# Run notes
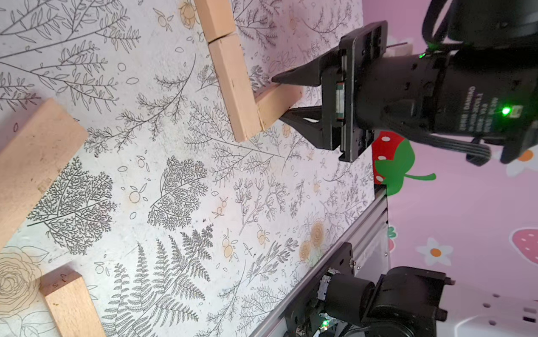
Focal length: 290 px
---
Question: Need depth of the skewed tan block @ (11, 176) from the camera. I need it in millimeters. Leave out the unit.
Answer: 133

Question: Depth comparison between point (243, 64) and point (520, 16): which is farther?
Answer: point (243, 64)

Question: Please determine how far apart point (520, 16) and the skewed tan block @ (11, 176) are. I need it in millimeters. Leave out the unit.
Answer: 274

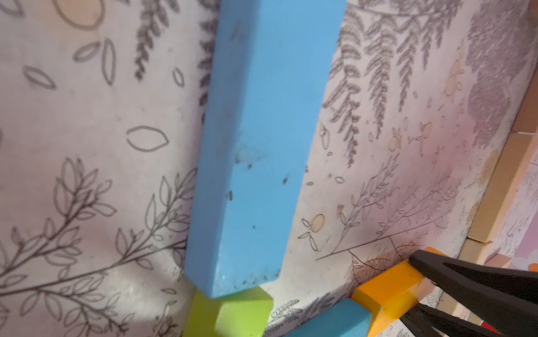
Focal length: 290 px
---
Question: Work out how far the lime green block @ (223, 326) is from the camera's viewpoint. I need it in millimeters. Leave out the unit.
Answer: 77

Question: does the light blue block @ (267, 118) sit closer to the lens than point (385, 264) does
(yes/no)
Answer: Yes

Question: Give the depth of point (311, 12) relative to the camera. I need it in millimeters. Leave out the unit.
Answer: 72

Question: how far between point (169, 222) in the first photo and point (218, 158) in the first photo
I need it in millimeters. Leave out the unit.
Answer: 80

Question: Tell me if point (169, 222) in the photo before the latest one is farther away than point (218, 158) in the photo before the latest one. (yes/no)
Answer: No

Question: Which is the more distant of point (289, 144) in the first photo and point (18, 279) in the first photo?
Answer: point (289, 144) in the first photo

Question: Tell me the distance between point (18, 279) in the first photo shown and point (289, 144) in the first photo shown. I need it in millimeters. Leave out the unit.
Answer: 312

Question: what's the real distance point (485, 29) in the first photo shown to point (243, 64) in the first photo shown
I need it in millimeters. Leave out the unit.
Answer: 172

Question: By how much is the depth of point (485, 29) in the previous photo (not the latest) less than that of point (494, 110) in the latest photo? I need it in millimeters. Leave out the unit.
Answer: 53

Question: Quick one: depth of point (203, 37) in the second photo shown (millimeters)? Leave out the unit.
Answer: 68

